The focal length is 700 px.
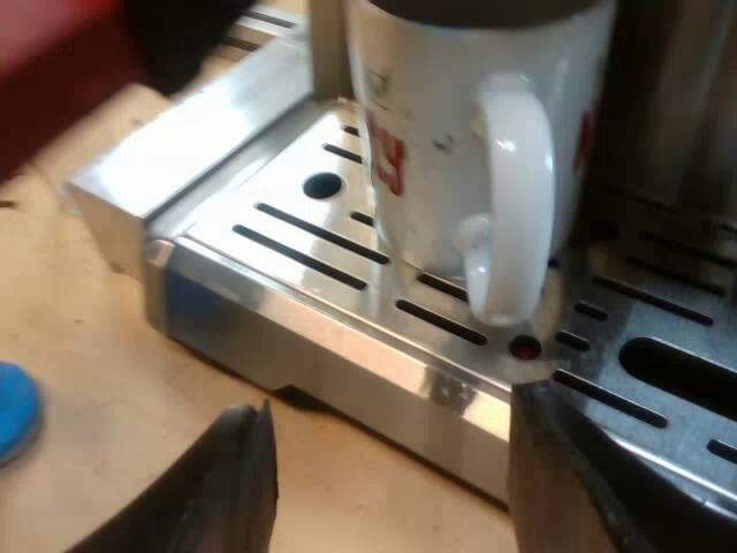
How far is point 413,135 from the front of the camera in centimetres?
22.1

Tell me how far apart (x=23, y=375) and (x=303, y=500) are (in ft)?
0.445

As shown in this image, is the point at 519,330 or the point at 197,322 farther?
the point at 197,322

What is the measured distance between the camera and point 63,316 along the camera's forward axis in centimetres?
34.4

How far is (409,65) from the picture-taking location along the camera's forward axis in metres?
0.203

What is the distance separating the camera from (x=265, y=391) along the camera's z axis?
0.308m

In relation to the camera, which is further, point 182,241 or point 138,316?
point 138,316

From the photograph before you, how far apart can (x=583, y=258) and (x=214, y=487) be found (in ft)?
0.700

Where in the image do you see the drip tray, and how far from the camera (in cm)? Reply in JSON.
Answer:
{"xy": [346, 369], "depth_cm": 25.3}

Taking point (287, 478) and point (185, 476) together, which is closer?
point (185, 476)

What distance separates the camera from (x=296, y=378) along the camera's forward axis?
0.274 metres

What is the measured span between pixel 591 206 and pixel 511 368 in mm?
93

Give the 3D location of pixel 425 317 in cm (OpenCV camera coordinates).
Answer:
(1.7, 1.0, 26.0)

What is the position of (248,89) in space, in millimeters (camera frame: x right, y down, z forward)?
(-70, -107, 377)

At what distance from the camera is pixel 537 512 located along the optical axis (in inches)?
4.14

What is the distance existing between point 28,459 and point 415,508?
16.0 centimetres

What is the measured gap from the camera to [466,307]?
0.260 metres

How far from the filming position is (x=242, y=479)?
0.343 ft
